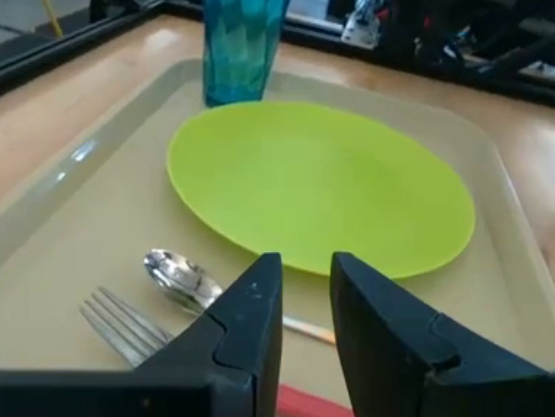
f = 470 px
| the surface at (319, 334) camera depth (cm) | 26.5 |
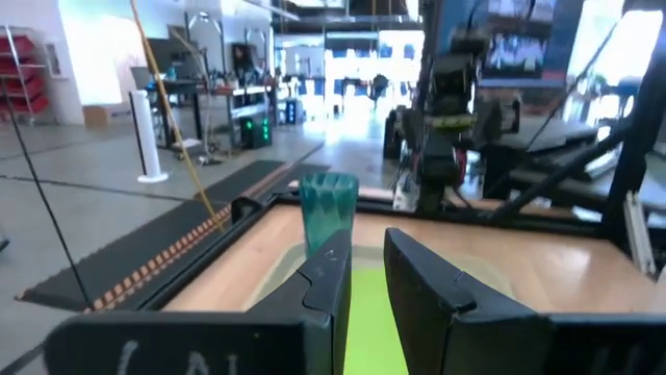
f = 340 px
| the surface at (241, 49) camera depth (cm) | 500.6 |
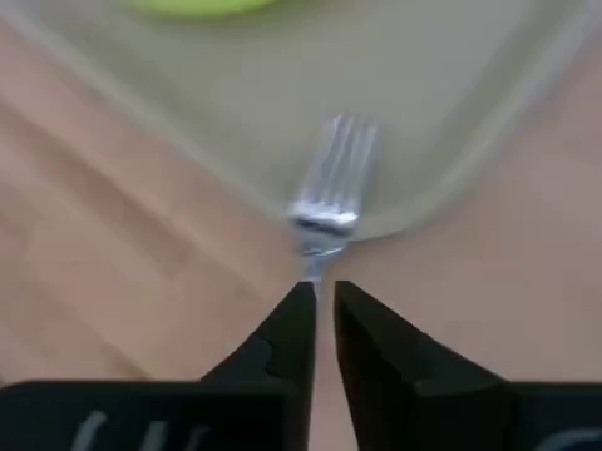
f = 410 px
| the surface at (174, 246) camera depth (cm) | 23.2 |
